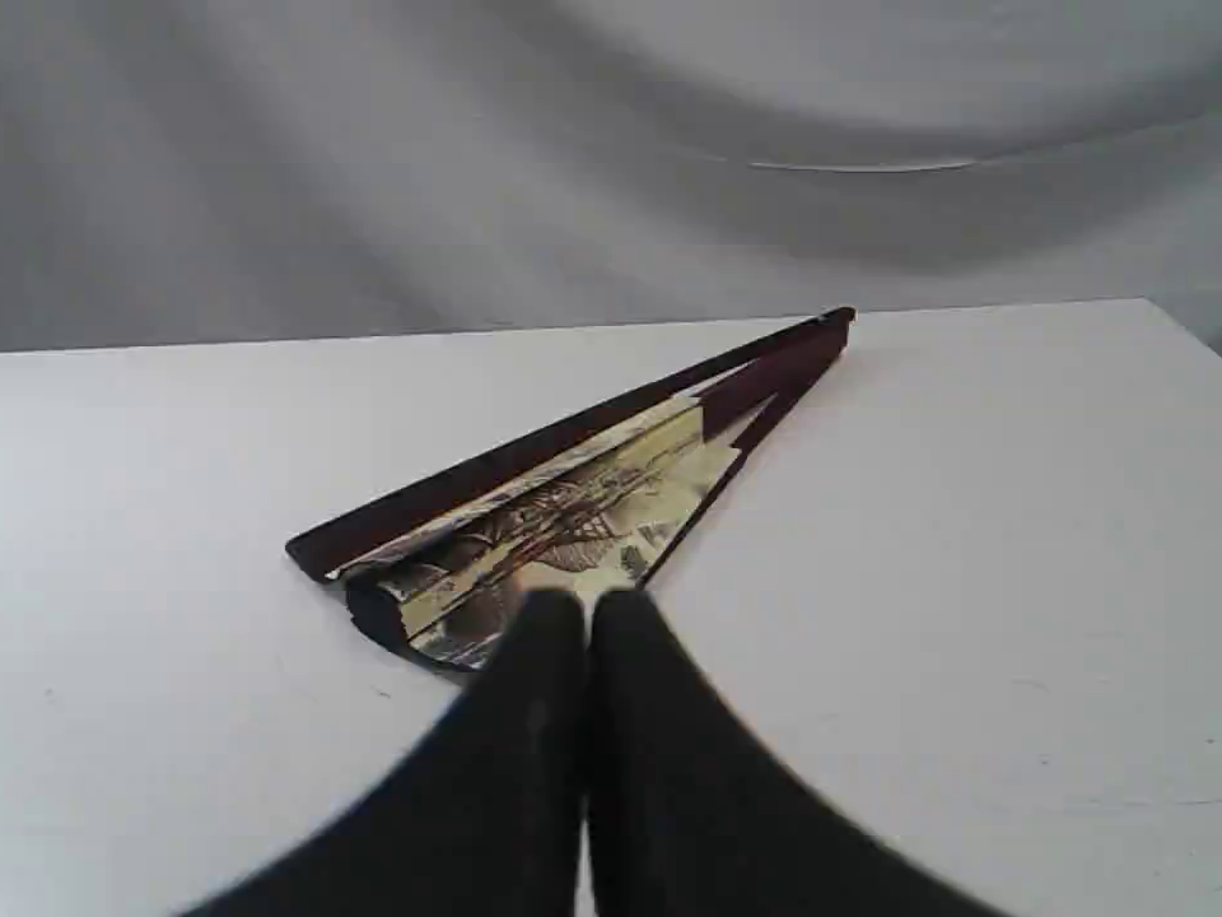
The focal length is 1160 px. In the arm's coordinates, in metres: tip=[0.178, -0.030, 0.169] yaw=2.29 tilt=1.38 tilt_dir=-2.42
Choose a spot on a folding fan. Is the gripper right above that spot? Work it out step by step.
Folding fan: pixel (574, 511)
Going straight down, the gripper lands: below the picture
Error right in the picture ≈ -0.010 m
Error up in the picture ≈ 0.308 m
Picture right, in the arm's axes = (cos(yaw), sin(yaw)) = (cos(2.29), sin(2.29)) = (-0.659, 0.752)
Picture up, in the arm's axes = (-sin(yaw), cos(yaw)) = (-0.752, -0.659)
Move = error right · picture right + error up · picture up = -0.010 · (-0.659, 0.752) + 0.308 · (-0.752, -0.659) = (-0.225, -0.210) m
Target = tip + move = (0.178, -0.030) + (-0.225, -0.210) = (-0.047, -0.240) m
Length of the move = √((-0.225)² + (-0.210)²) = 0.308 m
Lined up (within 0.02 m)? 0.308 ≥ 0.02, so no
